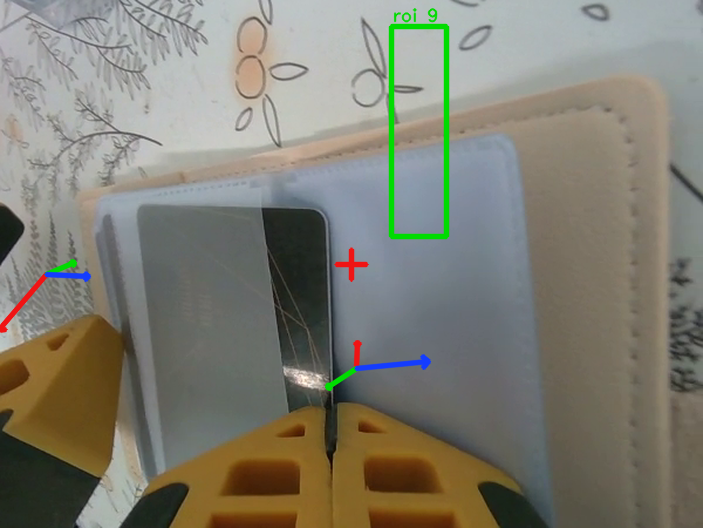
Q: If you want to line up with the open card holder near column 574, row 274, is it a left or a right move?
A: right
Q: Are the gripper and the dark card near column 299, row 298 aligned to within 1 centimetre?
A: no
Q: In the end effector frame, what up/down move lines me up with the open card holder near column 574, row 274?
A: up 4.1 centimetres
